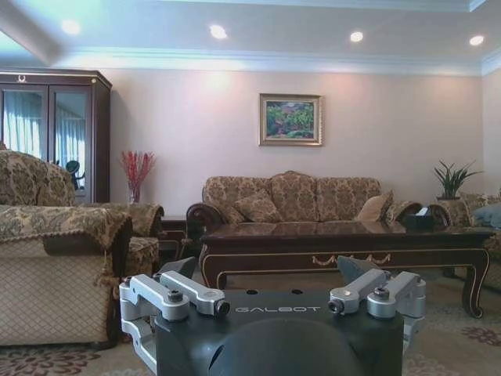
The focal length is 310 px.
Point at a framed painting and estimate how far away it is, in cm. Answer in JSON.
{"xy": [290, 119], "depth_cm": 389.2}
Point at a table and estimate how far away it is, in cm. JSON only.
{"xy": [344, 247], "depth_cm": 175.2}
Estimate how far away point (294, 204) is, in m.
3.537
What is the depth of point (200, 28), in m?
3.305
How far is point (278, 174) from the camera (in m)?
3.867
